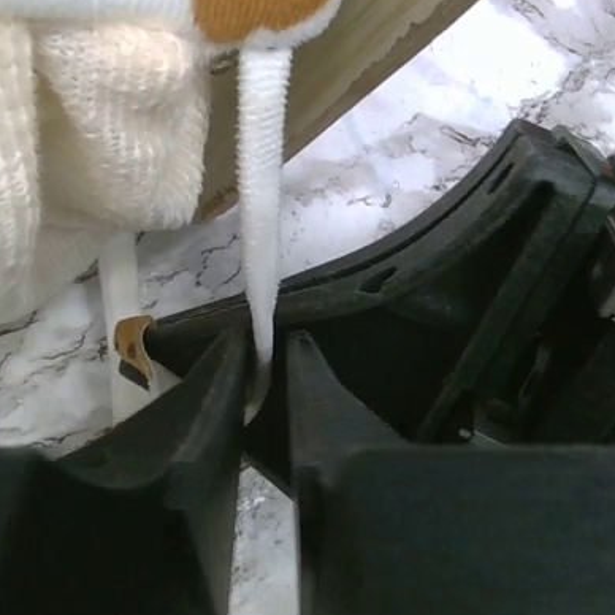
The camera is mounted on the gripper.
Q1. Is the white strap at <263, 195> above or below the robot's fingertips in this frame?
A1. Above.

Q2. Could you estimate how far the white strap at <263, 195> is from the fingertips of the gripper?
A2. 5.7 cm.

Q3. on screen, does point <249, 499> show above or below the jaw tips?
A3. Below.

